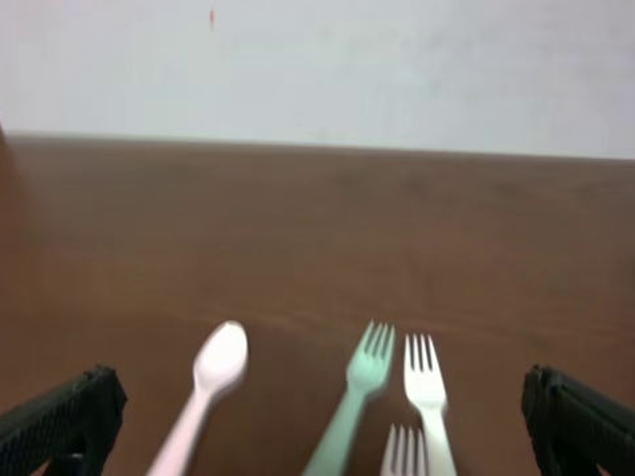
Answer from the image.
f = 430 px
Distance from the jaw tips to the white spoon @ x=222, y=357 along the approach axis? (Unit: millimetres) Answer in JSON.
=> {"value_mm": 160}
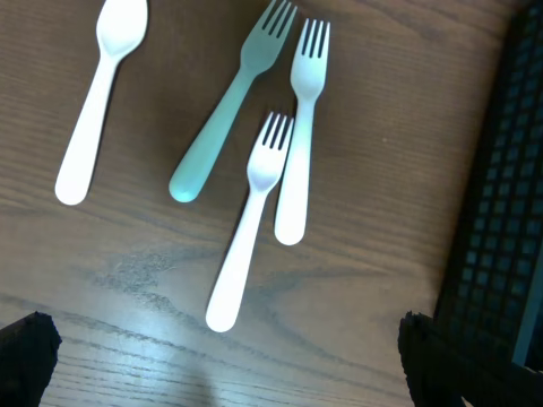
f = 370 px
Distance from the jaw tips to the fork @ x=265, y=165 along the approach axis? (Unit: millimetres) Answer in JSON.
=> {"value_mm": 180}
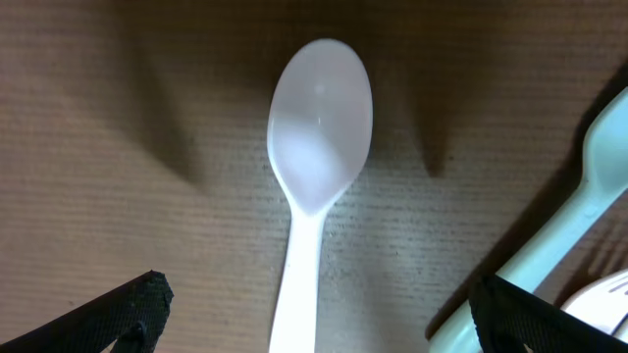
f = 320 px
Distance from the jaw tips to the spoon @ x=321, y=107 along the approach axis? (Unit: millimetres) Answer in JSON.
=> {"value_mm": 28}
